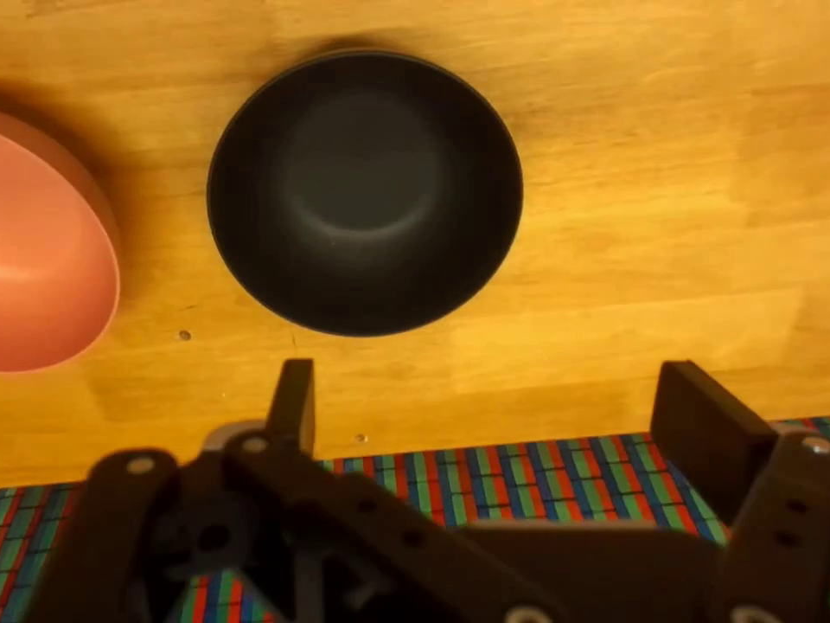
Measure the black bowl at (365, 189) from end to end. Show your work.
True size ≈ 17.1 cm
Edge pixels: (207, 193), (521, 193)
Size in pixels = 521 − 207 = 314 px
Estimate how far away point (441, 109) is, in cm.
35.7
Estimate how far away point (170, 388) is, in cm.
50.8
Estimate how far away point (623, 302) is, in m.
0.47
